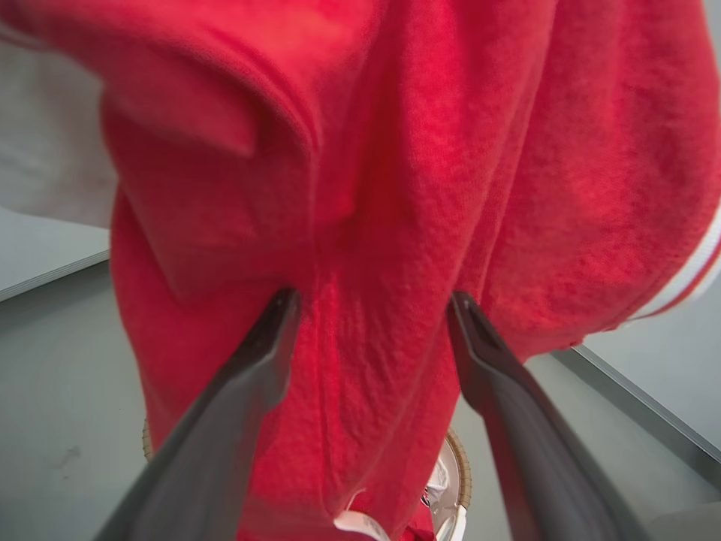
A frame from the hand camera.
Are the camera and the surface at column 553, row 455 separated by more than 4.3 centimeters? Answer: yes
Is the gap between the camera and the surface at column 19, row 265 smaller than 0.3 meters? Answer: no
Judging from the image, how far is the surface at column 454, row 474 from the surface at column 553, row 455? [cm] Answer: About 35.4 centimeters.
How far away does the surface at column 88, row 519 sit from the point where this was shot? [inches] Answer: I'd say 15.3 inches.
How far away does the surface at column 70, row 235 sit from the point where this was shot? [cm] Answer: I'd estimate 48.2 centimeters.
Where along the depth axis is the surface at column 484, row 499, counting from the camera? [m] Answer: Roughly 0.486 meters from the viewpoint.
